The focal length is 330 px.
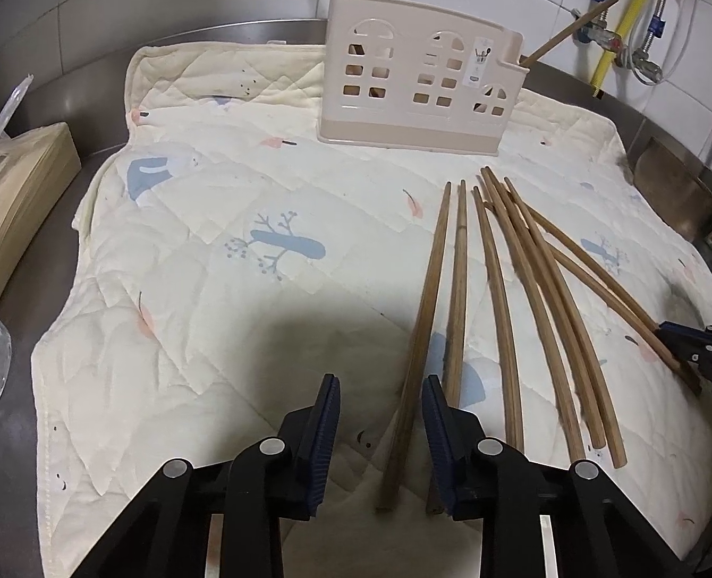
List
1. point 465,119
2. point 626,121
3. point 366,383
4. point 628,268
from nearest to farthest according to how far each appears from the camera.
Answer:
point 366,383, point 628,268, point 465,119, point 626,121

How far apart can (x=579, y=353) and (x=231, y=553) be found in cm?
18.3

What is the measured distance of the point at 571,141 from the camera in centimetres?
39.1

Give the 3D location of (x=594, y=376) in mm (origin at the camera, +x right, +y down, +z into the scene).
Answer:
(129, 47, 139)

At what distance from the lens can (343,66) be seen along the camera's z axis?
0.741ft

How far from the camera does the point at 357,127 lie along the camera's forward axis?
0.271 meters

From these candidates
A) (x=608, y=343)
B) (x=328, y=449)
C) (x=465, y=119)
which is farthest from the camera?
(x=465, y=119)

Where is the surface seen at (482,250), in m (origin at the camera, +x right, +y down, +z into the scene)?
(0.083, -0.026, 0.204)

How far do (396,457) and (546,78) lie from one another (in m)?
0.507

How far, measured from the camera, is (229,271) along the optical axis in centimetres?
17.0

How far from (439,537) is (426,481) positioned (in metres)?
0.025

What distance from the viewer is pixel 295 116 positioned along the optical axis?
0.301 meters

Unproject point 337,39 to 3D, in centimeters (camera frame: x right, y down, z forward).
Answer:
(-1.9, -20.0, 20.6)

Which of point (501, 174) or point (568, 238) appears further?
point (501, 174)

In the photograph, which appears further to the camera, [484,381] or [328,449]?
[484,381]

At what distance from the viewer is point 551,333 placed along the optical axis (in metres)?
0.157

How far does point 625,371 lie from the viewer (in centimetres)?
14.8

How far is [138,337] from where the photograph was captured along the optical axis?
0.135 metres

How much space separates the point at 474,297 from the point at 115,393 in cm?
19.4

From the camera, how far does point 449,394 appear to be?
0.135m

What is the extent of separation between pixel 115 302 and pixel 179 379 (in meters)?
0.066

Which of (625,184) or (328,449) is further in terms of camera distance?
(625,184)

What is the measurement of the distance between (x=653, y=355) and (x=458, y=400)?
0.167 metres
